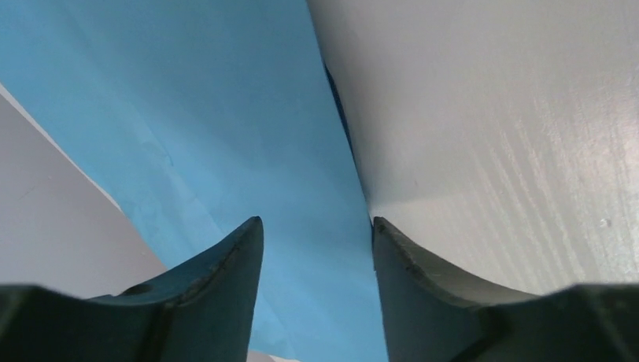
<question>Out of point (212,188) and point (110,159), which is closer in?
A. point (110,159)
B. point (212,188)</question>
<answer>B</answer>
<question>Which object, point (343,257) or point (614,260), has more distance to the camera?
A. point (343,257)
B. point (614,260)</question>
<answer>A</answer>
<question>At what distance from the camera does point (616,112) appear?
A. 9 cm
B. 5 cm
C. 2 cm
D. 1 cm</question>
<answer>A</answer>
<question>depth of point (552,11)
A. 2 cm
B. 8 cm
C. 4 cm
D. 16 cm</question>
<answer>B</answer>
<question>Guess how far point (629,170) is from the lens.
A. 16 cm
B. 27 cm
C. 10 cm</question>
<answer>C</answer>
